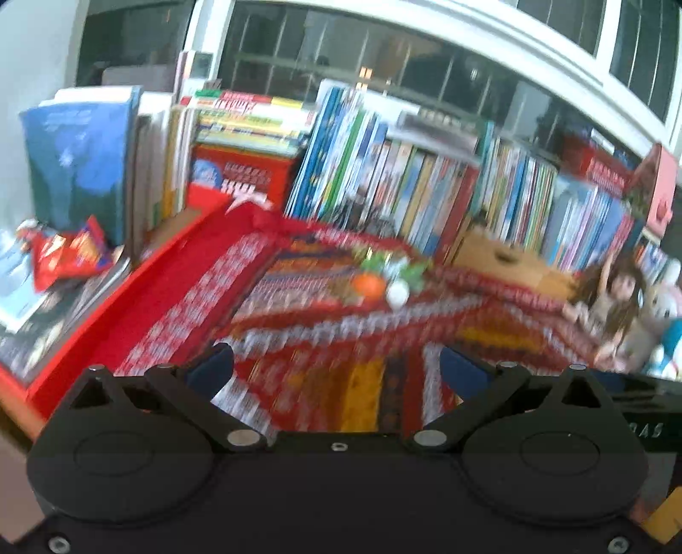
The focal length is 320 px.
Could you estimate how far the point at column 578, row 71 is from the camera (cm)? 55.5 cm
I want to know how far the point at column 255, row 74 is from the camera. I need it in cm. 80.0 cm
what is distance between the point at column 493, row 240 and the point at column 126, row 178
I need it in cm. 71.8 cm
The point at column 126, row 178 vs the point at column 493, row 240, which is nearer the lens? The point at column 126, row 178
Could you tell me how far apart the point at column 275, row 292 and the point at column 530, row 118 really are (cm)? 86.0 cm
What's the camera's distance to the point at column 301, row 17 (cm)? 69.3 cm
ok so the point at column 275, row 292 and the point at column 530, row 118, which one is further away from the camera in this shot The point at column 530, row 118
